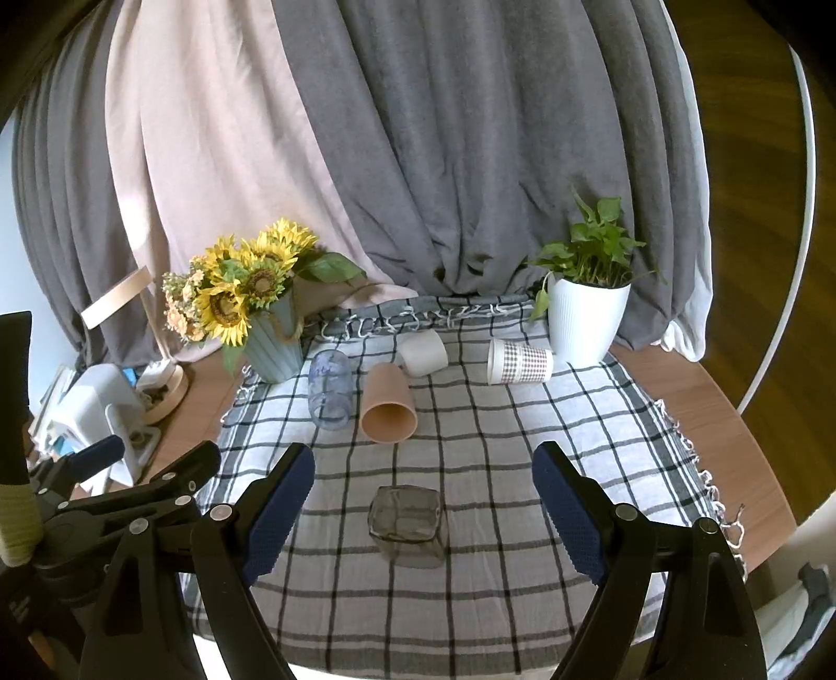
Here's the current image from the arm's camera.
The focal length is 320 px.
Operator: Name the smaller of the two real objects: the white plant pot at (584, 315) or the white cup at (422, 350).
[1] the white cup
[2] the white plant pot
Robot: 1
Operator: With the white cup at (422, 350) as the reference, is the white plant pot at (584, 315) to its left or right in the image?
[1] right
[2] left
Robot: 1
Operator: Considering the gripper fingers open to 39 millimeters, is the patterned paper cup at (512, 362) too wide to fit between them?
[1] Yes
[2] No
Robot: 1
